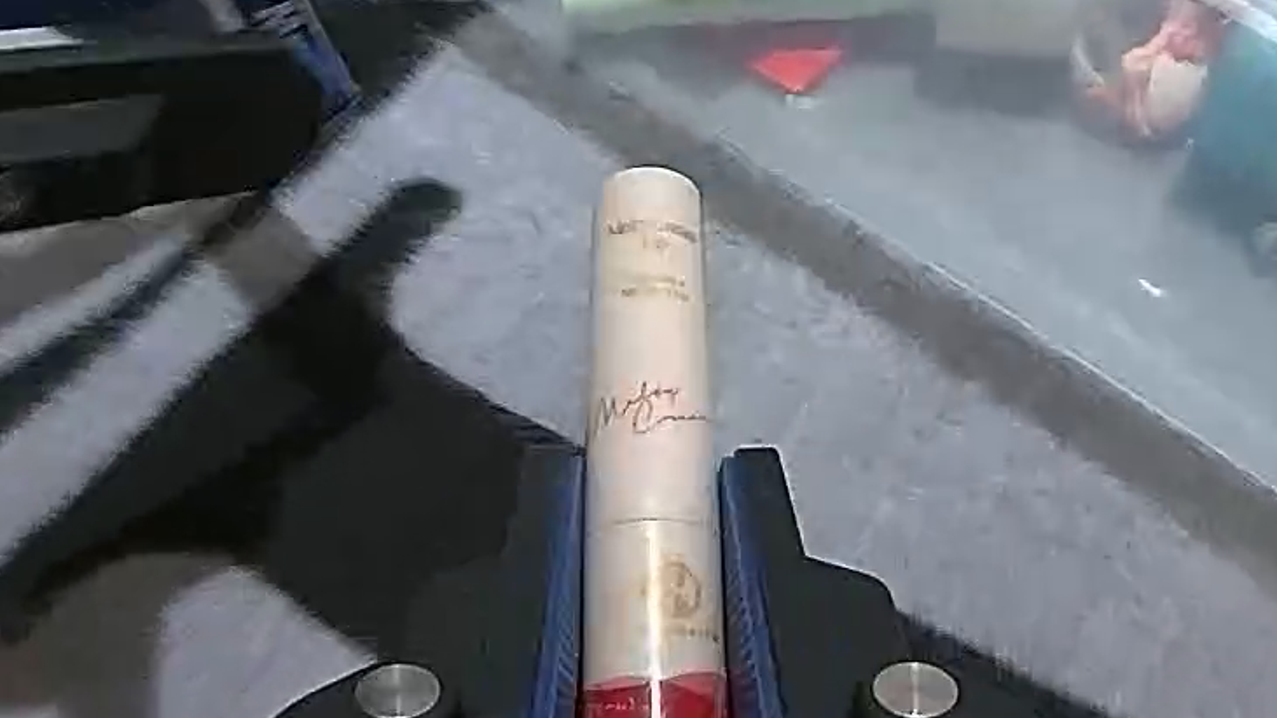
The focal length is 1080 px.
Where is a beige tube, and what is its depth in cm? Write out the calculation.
Pixel: (652, 626)
Edge pixels: (587, 498), (713, 498)
Apparent size = 713 - 587 = 126 px
True size ≈ 1.3 cm
Depth = focal length * true size / apparent size = 1080 * 1.3 / 126 = 11.1 cm
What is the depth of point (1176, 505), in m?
0.134
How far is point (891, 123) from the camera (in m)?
0.146
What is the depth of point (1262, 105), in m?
0.099
